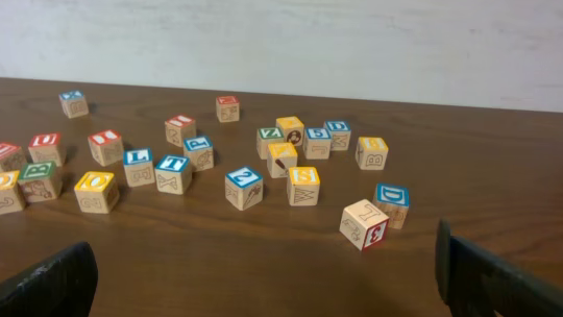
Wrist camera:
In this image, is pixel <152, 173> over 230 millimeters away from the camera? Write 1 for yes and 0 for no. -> 1
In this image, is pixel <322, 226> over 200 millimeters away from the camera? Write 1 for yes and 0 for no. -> 1
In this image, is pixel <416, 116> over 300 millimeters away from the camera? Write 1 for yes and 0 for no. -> 1
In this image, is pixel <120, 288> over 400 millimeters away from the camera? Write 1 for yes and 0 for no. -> 0
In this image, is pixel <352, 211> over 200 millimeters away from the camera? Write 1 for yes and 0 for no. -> 1
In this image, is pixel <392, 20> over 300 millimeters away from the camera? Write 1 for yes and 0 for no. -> 1
